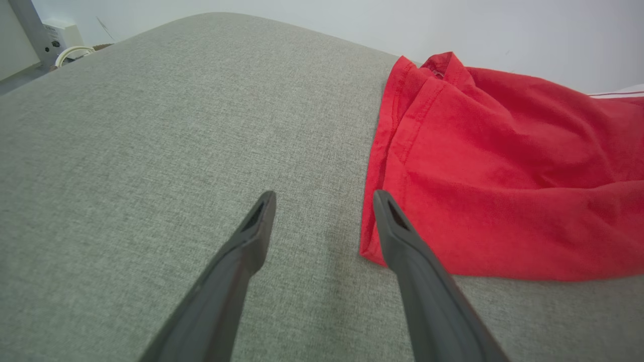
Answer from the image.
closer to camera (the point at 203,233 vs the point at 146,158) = point at 203,233
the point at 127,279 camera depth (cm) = 11.8
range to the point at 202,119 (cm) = 18.2
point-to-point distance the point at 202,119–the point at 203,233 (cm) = 9.1
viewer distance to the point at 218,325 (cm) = 5.9
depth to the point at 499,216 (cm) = 16.4
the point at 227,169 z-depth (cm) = 15.9
